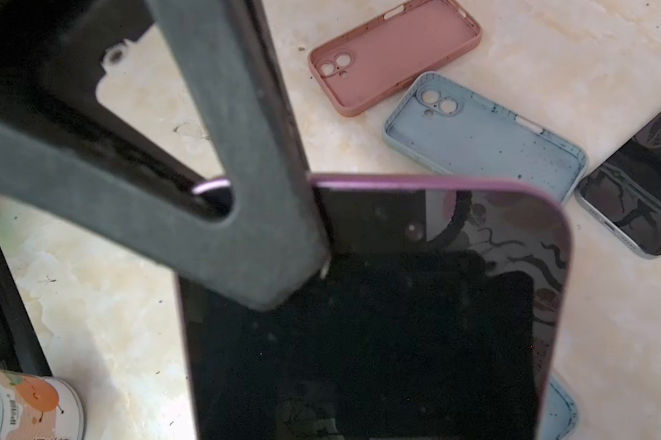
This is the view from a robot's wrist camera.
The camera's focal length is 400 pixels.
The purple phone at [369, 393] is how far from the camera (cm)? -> ~8.1 centimeters
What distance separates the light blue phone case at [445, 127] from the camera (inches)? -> ~13.0 inches
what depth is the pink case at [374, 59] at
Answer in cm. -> ~36.2 centimeters
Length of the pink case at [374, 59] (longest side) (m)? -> ~0.152 meters
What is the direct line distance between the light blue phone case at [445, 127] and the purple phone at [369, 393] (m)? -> ~0.285 meters
